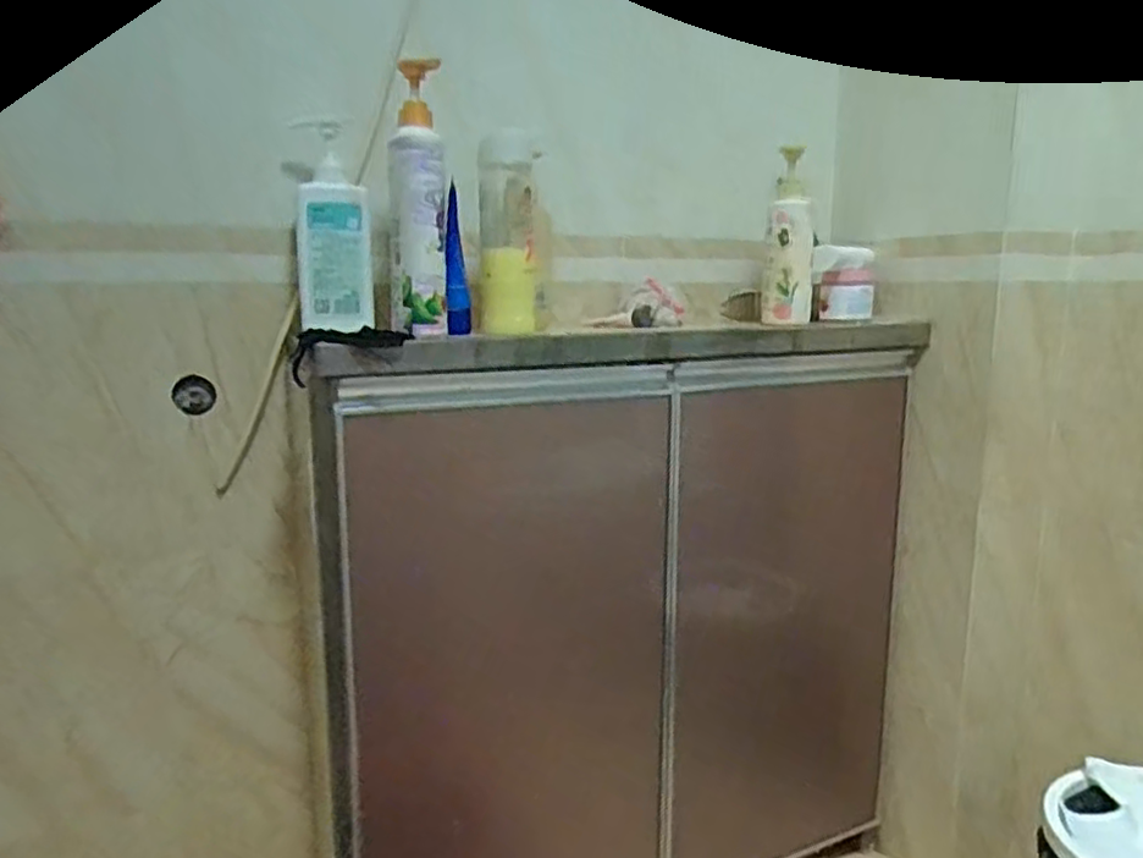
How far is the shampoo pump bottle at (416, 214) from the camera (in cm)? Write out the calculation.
Edge pixels: (417, 58), (416, 335)
Actual span ≈ 27.2 cm
Apparent span = √((417 − 416)² + (335 − 58)²) = 277 px
Focal length ≈ 810 px
Distance = focal length × actual span ÷ apparent span = 810 × 27.2 ÷ 277 = 79.5 cm
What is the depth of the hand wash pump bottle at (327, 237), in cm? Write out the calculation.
Edge pixels: (327, 117), (338, 332)
Actual span ≈ 22.4 cm
Apparent span = √((338 − 327)² + (332 − 117)²) = 215 px
Distance = focal length × actual span ÷ apparent span = 810 × 22.4 ÷ 215 = 84.4 cm
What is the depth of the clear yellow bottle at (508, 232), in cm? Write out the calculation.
Edge pixels: (507, 129), (510, 336)
Actual span ≈ 22.3 cm
Apparent span = √((510 − 507)² + (336 − 129)²) = 207 px
Distance = focal length × actual span ÷ apparent span = 810 × 22.3 ÷ 207 = 87.3 cm
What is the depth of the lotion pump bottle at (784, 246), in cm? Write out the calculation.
Edge pixels: (795, 145), (784, 325)
Actual span ≈ 22.7 cm
Apparent span = √((795 − 784)² + (325 − 145)²) = 180 px
Distance = focal length × actual span ÷ apparent span = 810 × 22.7 ÷ 180 = 102.2 cm
